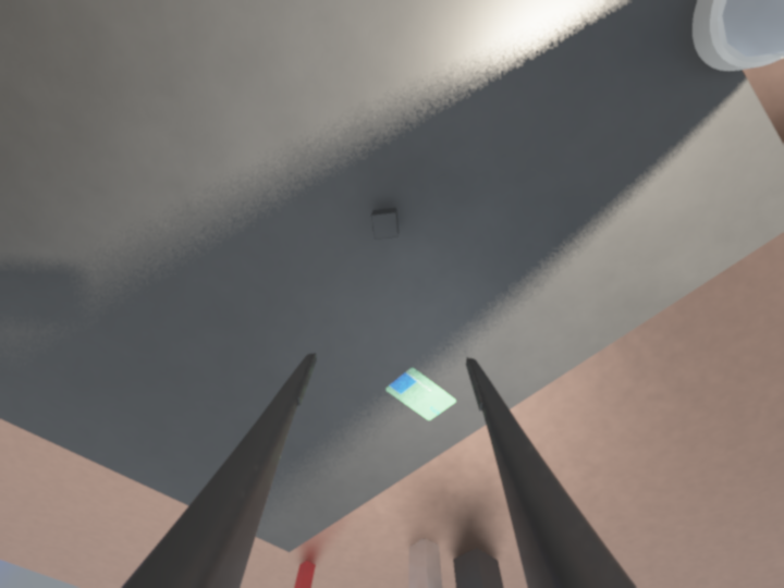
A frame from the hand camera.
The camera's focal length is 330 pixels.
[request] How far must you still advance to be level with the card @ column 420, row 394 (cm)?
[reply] 19.5 centimetres
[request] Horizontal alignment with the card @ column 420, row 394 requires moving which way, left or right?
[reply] Right
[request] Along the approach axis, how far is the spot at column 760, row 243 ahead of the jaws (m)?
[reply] 0.182 metres
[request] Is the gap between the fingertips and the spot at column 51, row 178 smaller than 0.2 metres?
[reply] No
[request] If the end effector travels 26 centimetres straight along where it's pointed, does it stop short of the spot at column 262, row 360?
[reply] No
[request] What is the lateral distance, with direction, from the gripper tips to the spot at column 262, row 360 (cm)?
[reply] 17.4 centimetres to the left
